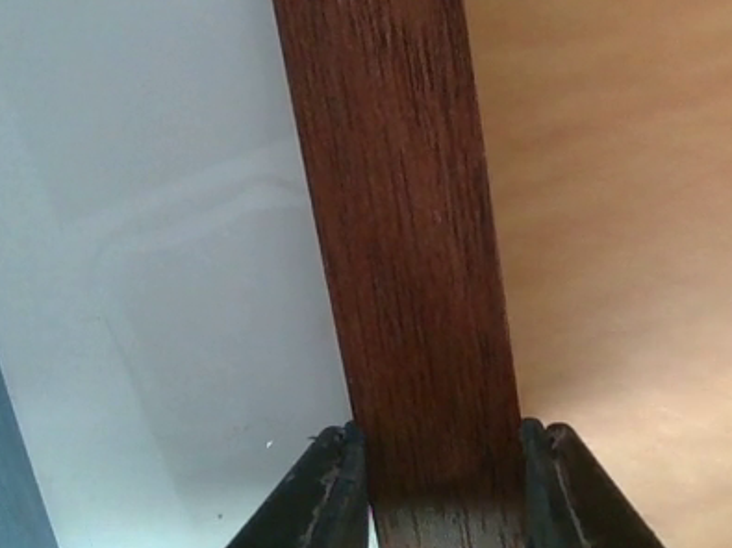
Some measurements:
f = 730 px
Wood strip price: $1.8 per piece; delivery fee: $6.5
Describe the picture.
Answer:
A dark reddish-brown strip of wood runs down between two black gripper fingers, with a pale grey surface on the left and a light tan wood-like surface on the right.
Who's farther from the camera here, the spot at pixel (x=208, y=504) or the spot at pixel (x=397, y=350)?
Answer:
The spot at pixel (x=208, y=504).
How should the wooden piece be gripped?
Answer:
By its two long edges, gently.
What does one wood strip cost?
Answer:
One wood strip costs $1.8.
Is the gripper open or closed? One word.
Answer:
Open
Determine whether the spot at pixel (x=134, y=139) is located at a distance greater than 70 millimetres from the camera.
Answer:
Yep.
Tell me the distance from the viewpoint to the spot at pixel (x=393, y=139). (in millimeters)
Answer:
83 millimetres.
